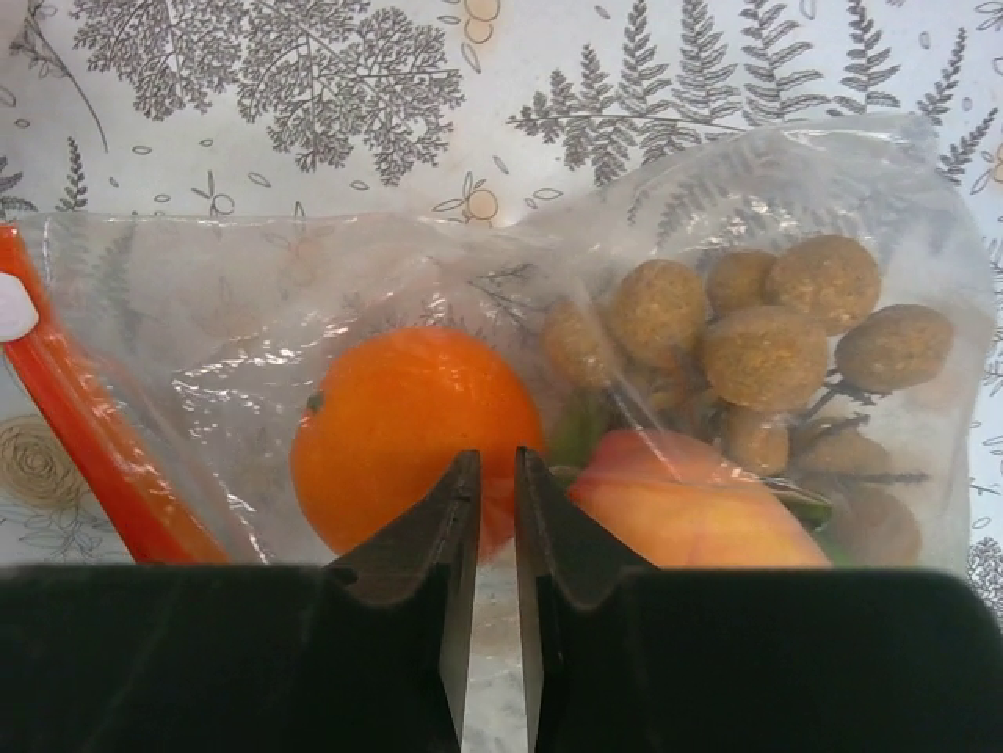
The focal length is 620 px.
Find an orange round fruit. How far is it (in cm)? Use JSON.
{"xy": [416, 396], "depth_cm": 16.3}
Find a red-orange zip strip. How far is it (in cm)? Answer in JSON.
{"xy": [151, 518], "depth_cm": 15.1}
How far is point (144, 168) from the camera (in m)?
0.199
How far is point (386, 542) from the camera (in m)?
0.089
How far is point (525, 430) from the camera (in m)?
0.171
